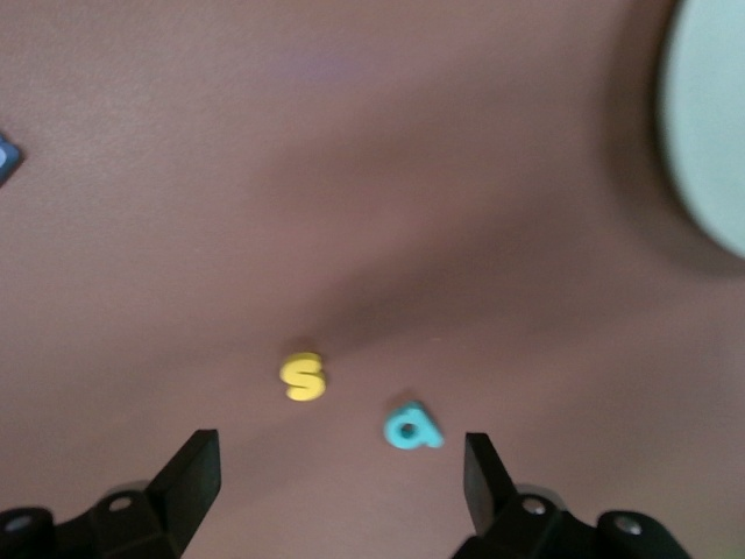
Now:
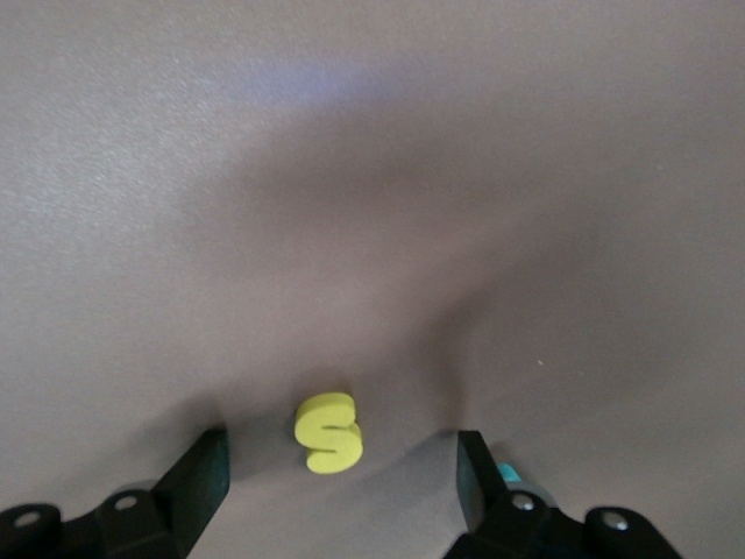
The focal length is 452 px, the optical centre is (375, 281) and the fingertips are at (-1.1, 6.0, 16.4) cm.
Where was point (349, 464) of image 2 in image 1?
[316, 396]
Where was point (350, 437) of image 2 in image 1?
[317, 379]
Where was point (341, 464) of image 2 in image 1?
[310, 395]
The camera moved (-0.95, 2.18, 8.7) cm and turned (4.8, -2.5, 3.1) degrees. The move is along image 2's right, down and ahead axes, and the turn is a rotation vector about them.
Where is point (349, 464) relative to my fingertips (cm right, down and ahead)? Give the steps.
Match in image 1: (316, 396)
Lens distortion: small
With the camera's turn undone = (316, 396) rotated by (-4.8, 2.5, -3.1) degrees = (342, 439)
Parallax in y = 439 - 464 = -25 px
Pixels from centre = 439 - 281 = 158 px
Depth = (focal length * move down - pixels from centre * move ahead) / parallax = (452 * 2.18 - 158 * 8.7) / (-25) = (985.36 - 1374.6) / (-25) = -389.24 / (-25) = 15.6 cm
Right of the camera = (x - centre x) * depth / focal length = (349 - 375) * 15.6 / 452 = -0.9 cm
Down from the camera = (y - centre y) * depth / focal length = (464 - 281) * 15.6 / 452 = 6.3 cm
From the fingertips = (right, down, depth) - fingertips = (-0.9, 6.3, 15.6) - (-1.1, 6.0, 16.4) = (0.2, 0.3, -0.8) cm
Between the fingers? yes
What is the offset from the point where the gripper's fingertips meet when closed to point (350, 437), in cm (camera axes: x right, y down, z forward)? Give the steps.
Match in image 1: (317, 379)
Lens distortion: small
With the camera's turn undone = (317, 379) rotated by (-4.8, 2.5, -3.1) degrees = (342, 421)
Parallax in y = 421 - 437 = -16 px
Pixels from centre = 421 - 281 = 140 px
Depth = (focal length * move down - pixels from centre * move ahead) / parallax = (452 * 2.18 - 140 * 8.7) / (-16) = (985.36 - 1218) / (-16) = -232.64 / (-16) = 14.5 cm
Right of the camera = (x - centre x) * depth / focal length = (350 - 375) * 14.5 / 452 = -0.8 cm
Down from the camera = (y - centre y) * depth / focal length = (437 - 281) * 14.5 / 452 = 5.0 cm
From the fingertips = (right, down, depth) - fingertips = (-0.8, 5.0, 14.5) - (-1.1, 6.0, 16.4) = (0.3, -1.0, -1.9) cm
Between the fingers? maybe
